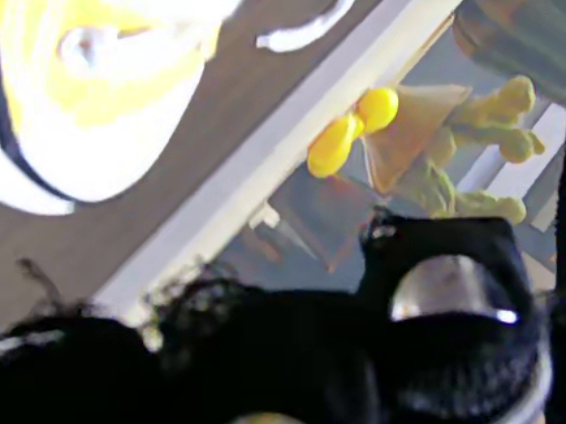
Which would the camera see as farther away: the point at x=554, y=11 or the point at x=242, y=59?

The farther one is the point at x=554, y=11.

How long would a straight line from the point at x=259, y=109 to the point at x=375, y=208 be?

Looks like 10.2 cm.

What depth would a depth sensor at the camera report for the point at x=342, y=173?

Depth: 48.1 cm.

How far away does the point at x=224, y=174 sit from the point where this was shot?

Depth: 45.1 cm.

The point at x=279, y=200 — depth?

Maybe 47.4 cm.

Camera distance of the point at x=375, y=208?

The depth is 47.5 cm.

